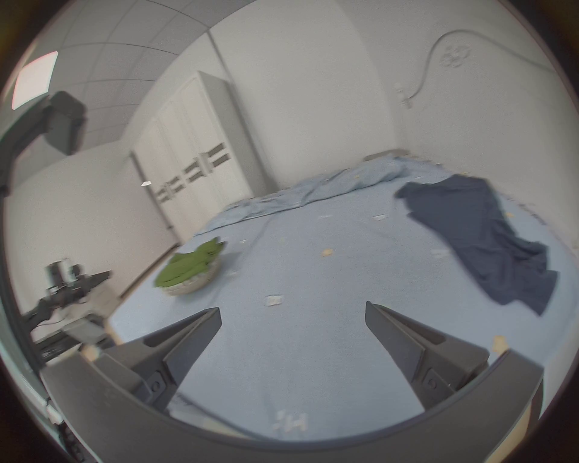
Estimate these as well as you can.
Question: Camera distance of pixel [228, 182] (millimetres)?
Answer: It's 1544 mm away.

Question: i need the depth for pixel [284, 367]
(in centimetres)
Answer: Close to 21.2 cm.

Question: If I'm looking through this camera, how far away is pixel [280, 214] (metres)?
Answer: About 0.886 m.

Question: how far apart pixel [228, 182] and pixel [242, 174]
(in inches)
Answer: About 7.8 in apart.

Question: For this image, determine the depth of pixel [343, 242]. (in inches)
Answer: 18.0 in from the camera.

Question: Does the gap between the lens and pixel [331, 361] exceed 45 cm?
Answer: no

